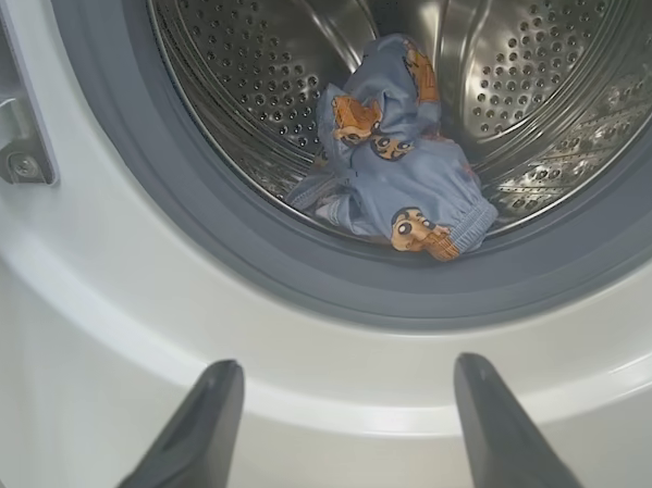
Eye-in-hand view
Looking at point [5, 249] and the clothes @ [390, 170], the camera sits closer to point [5, 249].
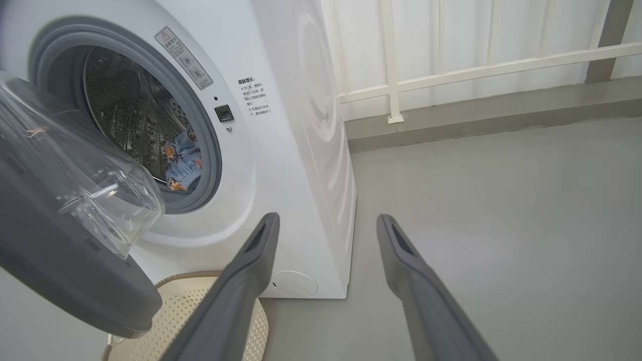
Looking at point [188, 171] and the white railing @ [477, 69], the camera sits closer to point [188, 171].
